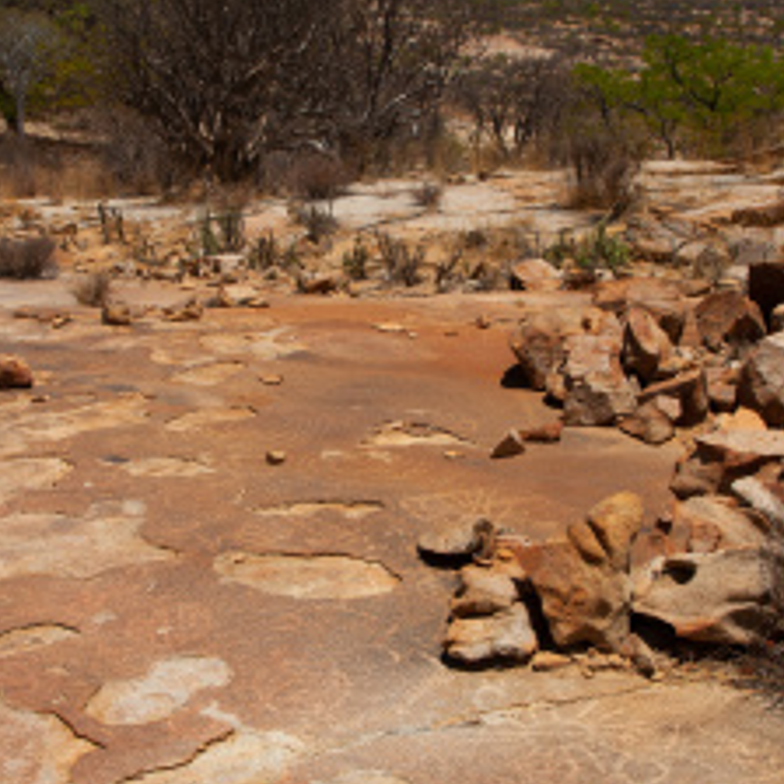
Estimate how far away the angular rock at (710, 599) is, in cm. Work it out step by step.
Opposite edges: (631, 598), (771, 598)
Physical span ≈ 37.5 cm
Span in pixels = 771 - 631 = 140 px
Focal length ≈ 1240 px
Depth = focal length * physical span / span in pixels = 1240 * 37.5 / 140 = 332.1 cm
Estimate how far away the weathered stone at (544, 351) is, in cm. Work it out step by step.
Opposite edges: (540, 315), (541, 390)
Physical span ≈ 34.9 cm
Span in pixels = sqrt((541 - 540)^2 + (390 - 315)^2) = 75 px
Depth = focal length * physical span / span in pixels = 1240 * 34.9 / 75 = 577.0 cm
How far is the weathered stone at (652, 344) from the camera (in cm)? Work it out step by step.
Opposite edges: (645, 306), (645, 383)
Physical span ≈ 36.3 cm
Span in pixels = 383 - 306 = 77 px
Depth = focal length * physical span / span in pixels = 1240 * 36.3 / 77 = 584.6 cm
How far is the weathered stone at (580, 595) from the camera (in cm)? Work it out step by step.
Opposite edges: (525, 576), (629, 576)
Physical span ≈ 27.5 cm
Span in pixels = 629 - 525 = 104 px
Depth = focal length * physical span / span in pixels = 1240 * 27.5 / 104 = 327.9 cm
